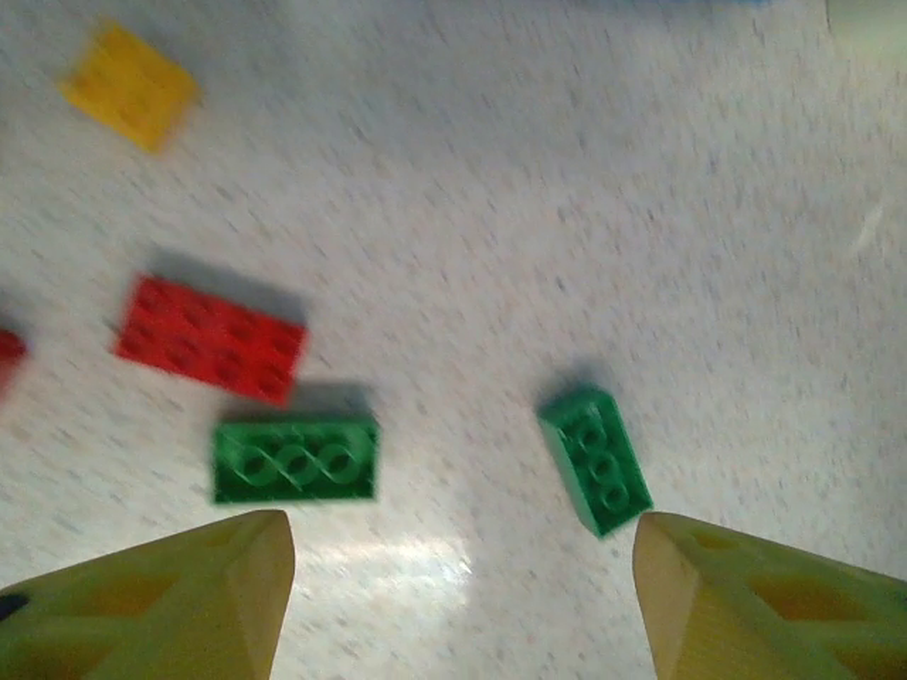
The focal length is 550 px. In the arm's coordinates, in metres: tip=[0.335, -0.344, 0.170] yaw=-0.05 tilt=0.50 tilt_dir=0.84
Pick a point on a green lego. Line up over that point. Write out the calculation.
Green lego: at (587, 439)
Where the gripper would land: (349, 387)
Offset right in the image ≈ 0.105 m
Offset up in the image ≈ -0.027 m
Image right, in the arm's axes = (cos(yaw), sin(yaw)) = (cos(-0.05), sin(-0.05)) = (0.999, -0.050)
Image up, in the arm's axes = (-sin(yaw), cos(yaw)) = (0.050, 0.999)
Move = offset right * image right + offset up * image up = 0.105 * (0.999, -0.050) + (-0.027) * (0.050, 0.999) = (0.104, -0.032) m
Goal = tip + move = (0.335, -0.344) + (0.104, -0.032) = (0.439, -0.376) m
Length of the move = sqrt(0.104^2 + (-0.032)^2) = 0.109 m
Lined up to begin with (within 0.02 m)? 0.109 >= 0.02, so no
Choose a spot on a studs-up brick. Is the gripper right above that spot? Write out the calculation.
Studs-up brick: at (184, 332)
Where the gripper would land: (349, 387)
Offset right in the image ≈ -0.061 m
Offset up in the image ≈ 0.027 m
Image right, in the arm's axes = (cos(yaw), sin(yaw)) = (cos(-0.05), sin(-0.05)) = (0.999, -0.050)
Image up, in the arm's axes = (-sin(yaw), cos(yaw)) = (0.050, 0.999)
Move = offset right * image right + offset up * image up = -0.061 * (0.999, -0.050) + 0.027 * (0.050, 0.999) = (-0.060, 0.030) m
Goal = tip + move = (0.335, -0.344) + (-0.060, 0.030) = (0.275, -0.314) m
Length of the move = sqrt((-0.060)^2 + 0.030^2) = 0.067 m
Lined up (within 0.02 m)? 0.067 >= 0.02, so no
